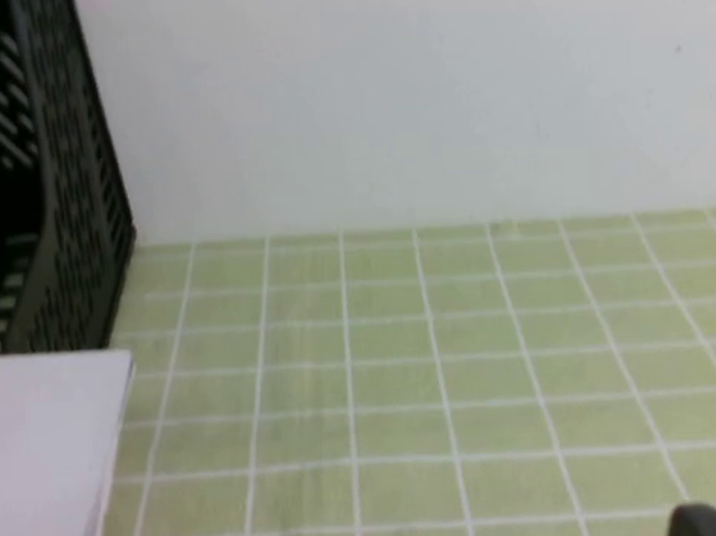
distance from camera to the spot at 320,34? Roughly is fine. 538mm
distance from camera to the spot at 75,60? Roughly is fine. 504mm
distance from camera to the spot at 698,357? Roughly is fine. 482mm
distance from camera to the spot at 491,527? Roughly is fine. 388mm
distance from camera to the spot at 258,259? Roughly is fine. 579mm
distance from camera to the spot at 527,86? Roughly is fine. 563mm
